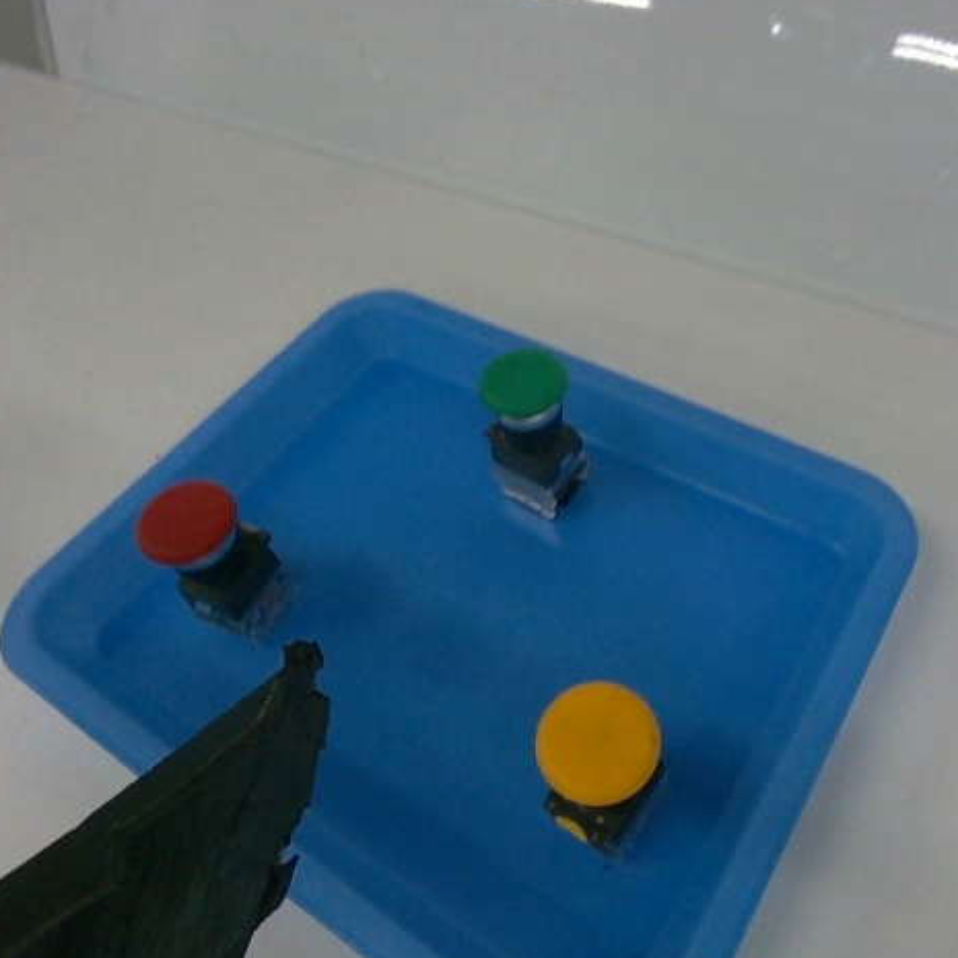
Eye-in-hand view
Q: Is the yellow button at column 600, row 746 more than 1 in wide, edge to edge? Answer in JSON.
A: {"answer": true}
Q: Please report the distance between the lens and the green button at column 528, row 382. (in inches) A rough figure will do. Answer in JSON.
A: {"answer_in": 13}
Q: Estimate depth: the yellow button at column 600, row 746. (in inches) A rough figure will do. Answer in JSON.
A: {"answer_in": 10}
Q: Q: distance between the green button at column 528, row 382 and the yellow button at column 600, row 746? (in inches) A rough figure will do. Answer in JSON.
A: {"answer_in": 6}
